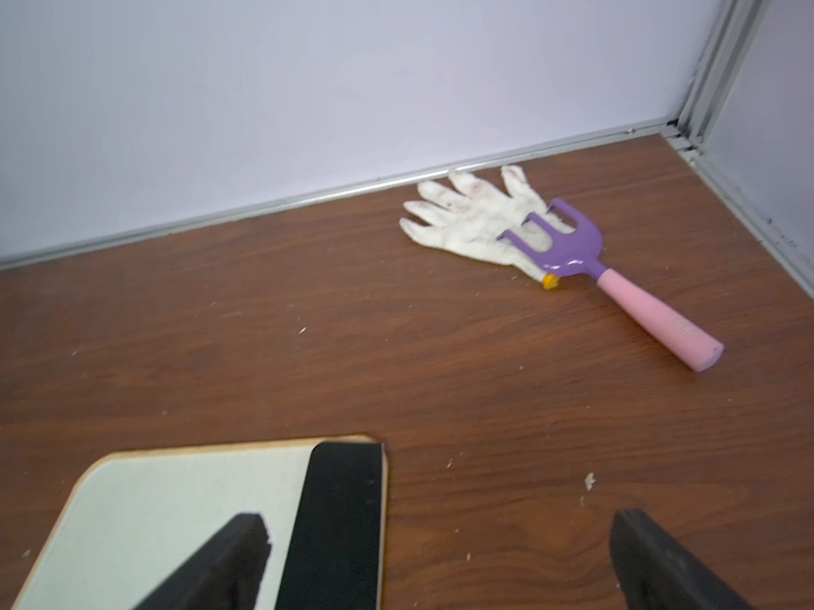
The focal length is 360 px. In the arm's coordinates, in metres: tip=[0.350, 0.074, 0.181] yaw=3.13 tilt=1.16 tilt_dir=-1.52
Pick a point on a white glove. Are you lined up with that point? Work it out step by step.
White glove: at (471, 220)
Going straight down, the gripper lands at: (466, 583)
Offset right in the picture ≈ 0.030 m
Offset up in the picture ≈ 0.328 m
Picture right, in the arm's axes = (cos(yaw), sin(yaw)) = (cos(3.13), sin(3.13)) = (-1.000, 0.012)
Picture up, in the arm's axes = (-sin(yaw), cos(yaw)) = (-0.012, -1.000)
Move = offset right * picture right + offset up * picture up = 0.030 * (-1.000, 0.012) + 0.328 * (-0.012, -1.000) = (-0.034, -0.328) m
New position = tip + move = (0.350, 0.074) + (-0.034, -0.328) = (0.316, -0.254) m
Length of the move = sqrt((-0.034)^2 + (-0.328)^2) = 0.330 m
Lined up (within 0.02 m)? 0.330 >= 0.02, so no
